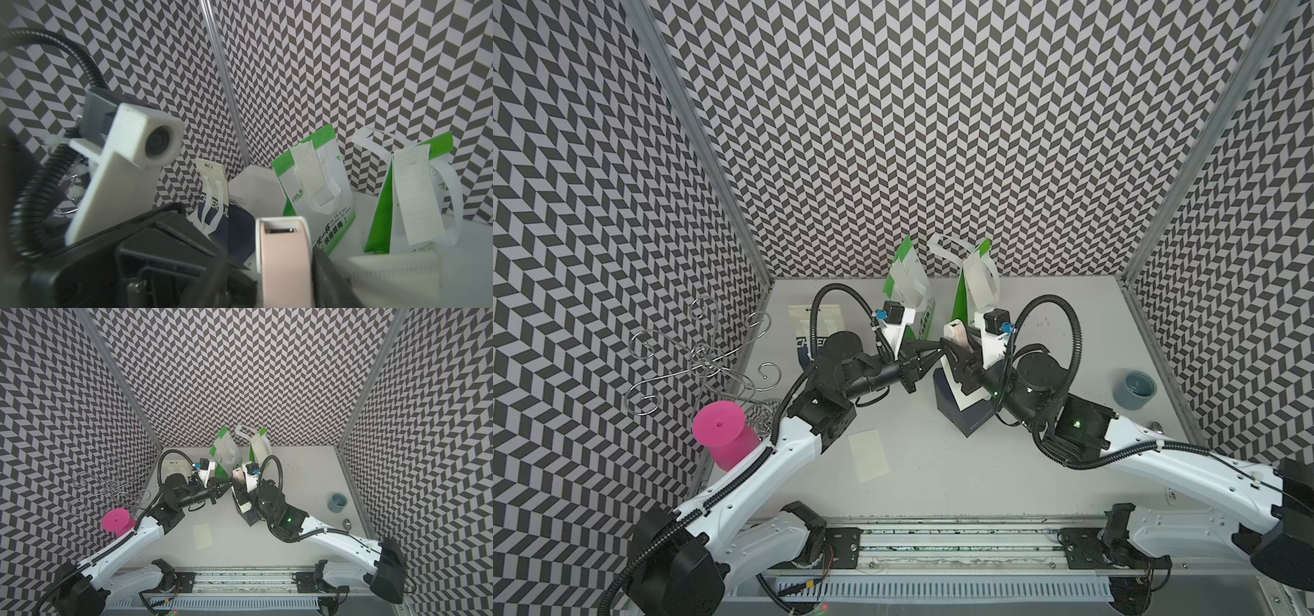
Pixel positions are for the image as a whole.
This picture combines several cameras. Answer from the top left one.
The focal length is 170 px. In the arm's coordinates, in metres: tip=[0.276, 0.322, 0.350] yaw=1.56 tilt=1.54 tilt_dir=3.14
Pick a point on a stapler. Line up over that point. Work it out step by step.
Stapler: at (285, 253)
Going straight down, the gripper lands at: (261, 259)
Gap right in the picture: about 0.014 m
Gap up in the picture: about -0.008 m (measured in the arm's xy plane; from this camera angle, the point appears above the landing spot)
Picture right, in the arm's axes = (cos(yaw), sin(yaw)) = (cos(1.56), sin(1.56)) = (0.011, 1.000)
Picture up, in the arm's axes = (-sin(yaw), cos(yaw)) = (-1.000, 0.011)
Move = gap right * picture right + gap up * picture up = 0.014 * (0.011, 1.000) + (-0.008) * (-1.000, 0.011) = (0.008, 0.014) m
Goal = tip + move = (0.276, 0.322) + (0.008, 0.014) = (0.284, 0.336) m
Distance to move = sqrt(0.008^2 + 0.014^2) = 0.016 m
Lined up before the move (within 0.02 m)? 0.016 < 0.02, so yes
